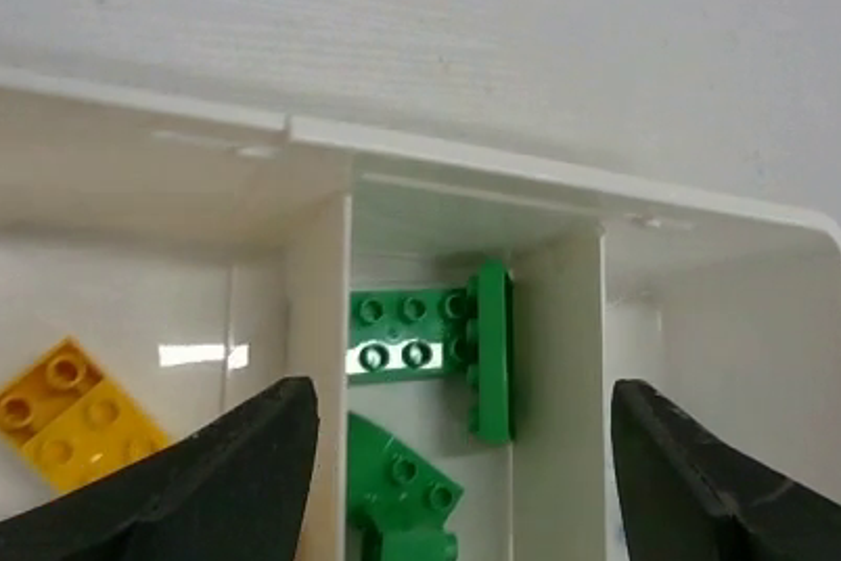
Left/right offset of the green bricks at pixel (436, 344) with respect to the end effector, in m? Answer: left: 0.019 metres
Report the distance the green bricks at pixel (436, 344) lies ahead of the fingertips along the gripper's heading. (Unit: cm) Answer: roughly 9.4 centimetres
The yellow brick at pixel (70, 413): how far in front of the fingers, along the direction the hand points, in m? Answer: roughly 0.041 metres
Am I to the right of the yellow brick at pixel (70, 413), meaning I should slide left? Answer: yes
